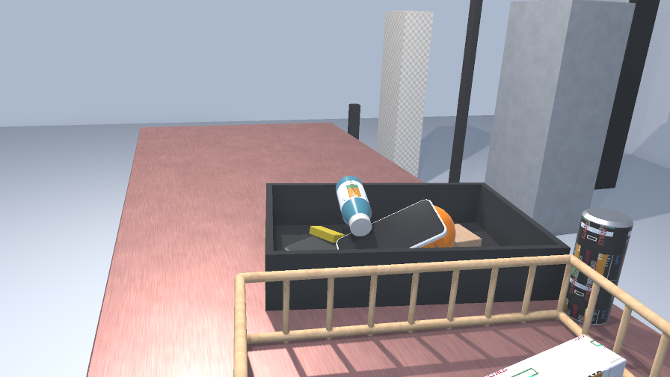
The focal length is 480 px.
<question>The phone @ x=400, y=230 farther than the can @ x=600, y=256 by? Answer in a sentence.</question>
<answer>Behind the can @ x=600, y=256, at a greater camera distance, sits the phone @ x=400, y=230, by 0.108m.</answer>
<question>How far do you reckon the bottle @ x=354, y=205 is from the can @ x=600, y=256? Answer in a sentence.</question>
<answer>The actual distance between the bottle @ x=354, y=205 and the can @ x=600, y=256 is close to 0.307m.</answer>
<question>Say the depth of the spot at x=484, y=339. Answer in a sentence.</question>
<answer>The range from the camera to the spot at x=484, y=339 is 0.545m.</answer>
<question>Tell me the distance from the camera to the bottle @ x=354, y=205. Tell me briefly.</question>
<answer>The depth of the bottle @ x=354, y=205 is 0.676m.</answer>
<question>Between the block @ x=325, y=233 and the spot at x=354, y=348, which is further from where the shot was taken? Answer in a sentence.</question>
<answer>Between the spot at x=354, y=348 and the block @ x=325, y=233, the object deeper in the scene is the block @ x=325, y=233.</answer>
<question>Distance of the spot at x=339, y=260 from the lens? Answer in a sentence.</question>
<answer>The photo places the spot at x=339, y=260 at a depth of 0.571m.</answer>
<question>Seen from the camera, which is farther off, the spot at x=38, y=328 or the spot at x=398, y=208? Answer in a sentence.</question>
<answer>Of the spot at x=38, y=328 and the spot at x=398, y=208, the one sitting further away is the spot at x=38, y=328.</answer>
